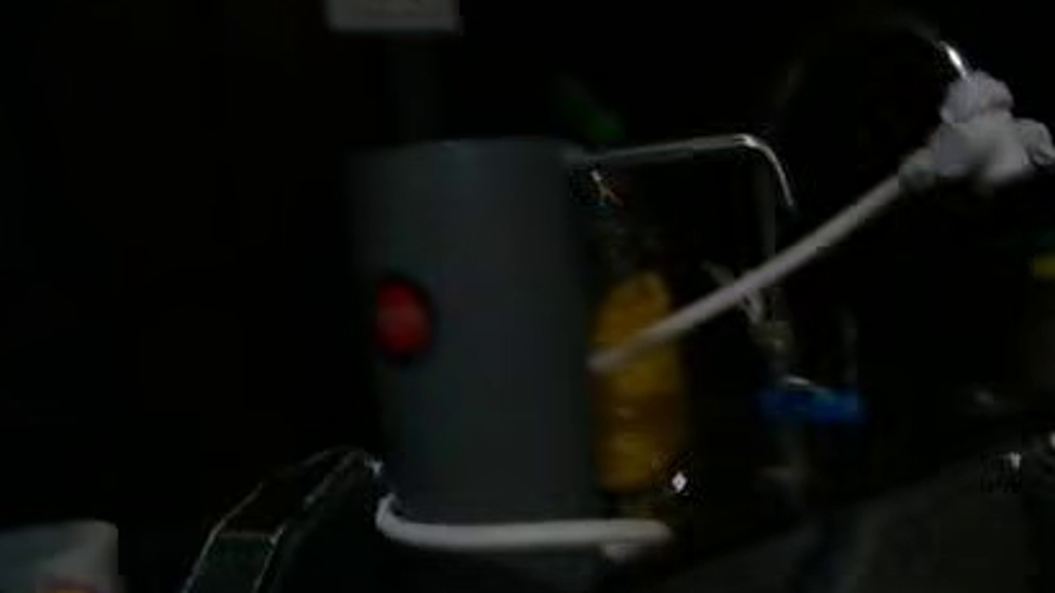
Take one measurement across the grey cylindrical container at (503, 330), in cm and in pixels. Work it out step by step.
Actual size ~ 11.2 cm
Opposite edges: (372, 337), (585, 326)
Size in the image = sqrt((585 - 372)**2 + (337 - 326)**2) = 213 px
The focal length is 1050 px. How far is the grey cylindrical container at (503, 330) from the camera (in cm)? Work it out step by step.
Distance from the camera = focal length * actual size / size in the image = 1050 * 11.2 / 213 = 55.2 cm
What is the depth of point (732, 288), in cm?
63.5
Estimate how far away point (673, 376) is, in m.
0.689
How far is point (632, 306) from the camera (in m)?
0.683
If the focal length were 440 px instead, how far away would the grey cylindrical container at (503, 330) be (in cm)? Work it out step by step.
Distance from the camera = focal length * actual size / size in the image = 440 * 11.2 / 213 = 23.1 cm
